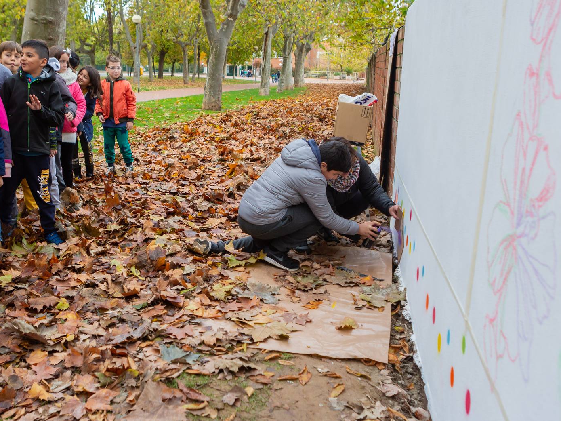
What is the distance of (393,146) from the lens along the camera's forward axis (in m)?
6.17

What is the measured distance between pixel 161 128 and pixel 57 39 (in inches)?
196

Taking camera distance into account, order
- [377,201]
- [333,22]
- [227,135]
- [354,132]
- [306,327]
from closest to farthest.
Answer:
[306,327]
[377,201]
[354,132]
[227,135]
[333,22]

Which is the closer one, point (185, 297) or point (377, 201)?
point (185, 297)

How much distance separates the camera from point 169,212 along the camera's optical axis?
5911 mm

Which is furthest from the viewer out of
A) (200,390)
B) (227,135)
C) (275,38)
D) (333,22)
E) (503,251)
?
(275,38)

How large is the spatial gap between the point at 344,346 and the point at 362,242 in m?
1.82

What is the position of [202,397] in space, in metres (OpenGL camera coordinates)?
(-0.41, -0.97, -2.80)

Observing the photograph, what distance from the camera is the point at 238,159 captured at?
28.2ft

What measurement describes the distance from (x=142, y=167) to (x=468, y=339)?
22.5 ft

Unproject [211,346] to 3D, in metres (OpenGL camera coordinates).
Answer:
(-0.42, -0.83, -3.30)

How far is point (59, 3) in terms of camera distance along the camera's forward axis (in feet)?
25.2

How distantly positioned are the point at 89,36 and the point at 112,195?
1756 inches

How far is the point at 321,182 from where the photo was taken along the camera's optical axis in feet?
14.6

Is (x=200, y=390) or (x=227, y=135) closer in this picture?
(x=200, y=390)

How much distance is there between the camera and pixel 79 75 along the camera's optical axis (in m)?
7.35

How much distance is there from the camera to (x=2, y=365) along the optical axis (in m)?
2.97

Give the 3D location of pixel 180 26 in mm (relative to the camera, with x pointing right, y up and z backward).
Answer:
(-7213, 13223, -38623)

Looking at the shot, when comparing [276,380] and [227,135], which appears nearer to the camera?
[276,380]

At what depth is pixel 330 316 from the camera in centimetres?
379

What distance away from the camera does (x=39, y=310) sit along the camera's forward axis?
3597mm

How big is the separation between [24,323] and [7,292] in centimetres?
71

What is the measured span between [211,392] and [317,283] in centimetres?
169
